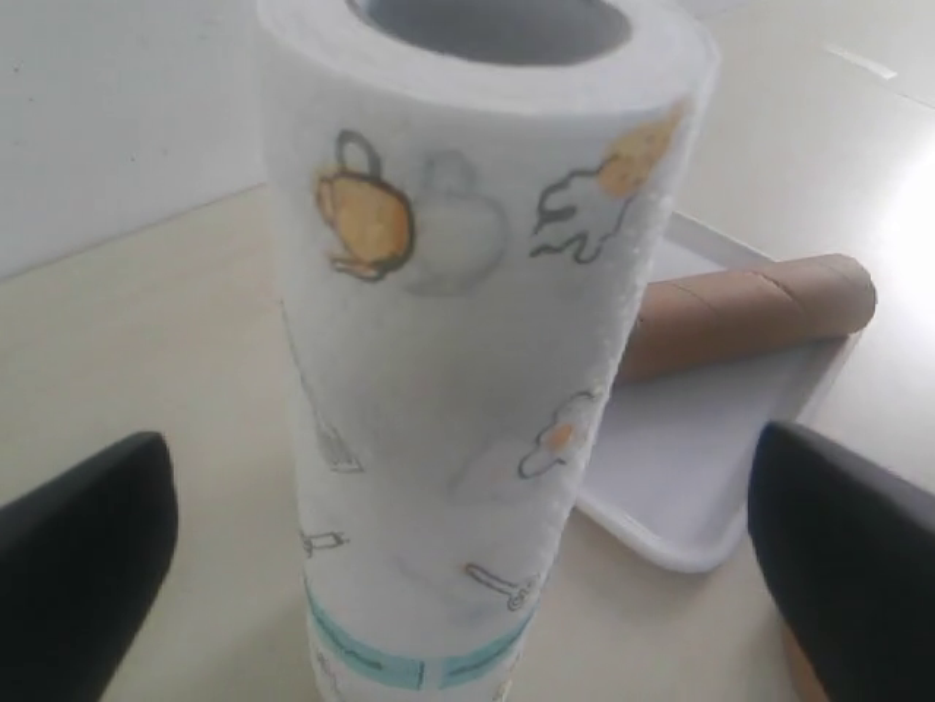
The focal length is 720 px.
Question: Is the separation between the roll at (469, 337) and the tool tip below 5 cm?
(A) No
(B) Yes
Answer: B

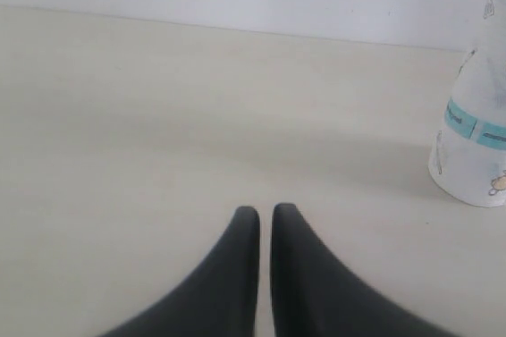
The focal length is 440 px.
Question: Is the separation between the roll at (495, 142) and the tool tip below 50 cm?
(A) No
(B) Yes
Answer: B

